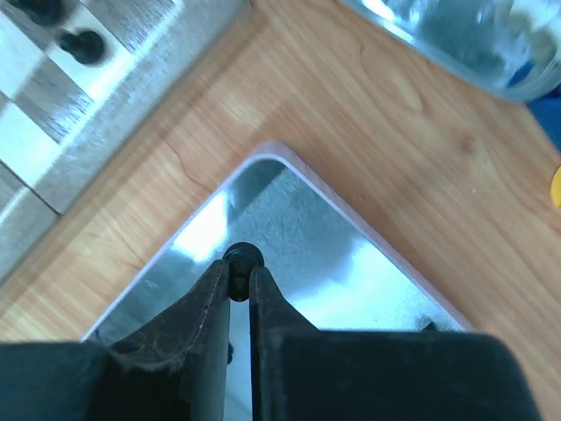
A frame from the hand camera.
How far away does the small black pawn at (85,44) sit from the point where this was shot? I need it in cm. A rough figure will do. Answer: ~18 cm
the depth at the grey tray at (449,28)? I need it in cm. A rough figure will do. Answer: ~19 cm
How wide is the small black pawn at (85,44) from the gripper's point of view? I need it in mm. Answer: ~14 mm
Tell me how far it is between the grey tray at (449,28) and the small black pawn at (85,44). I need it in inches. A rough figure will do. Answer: ~7 in
